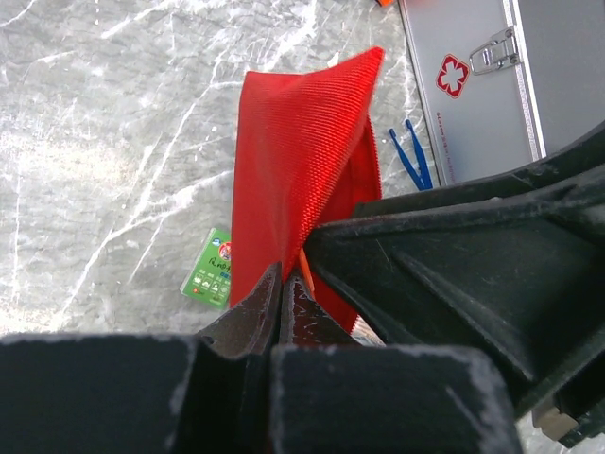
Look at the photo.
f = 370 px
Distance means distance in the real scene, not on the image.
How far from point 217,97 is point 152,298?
6.8 inches
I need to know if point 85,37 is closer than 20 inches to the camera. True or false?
True
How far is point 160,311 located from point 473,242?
10.2 inches
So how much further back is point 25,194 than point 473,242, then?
6.1 inches
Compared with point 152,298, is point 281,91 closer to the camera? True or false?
True
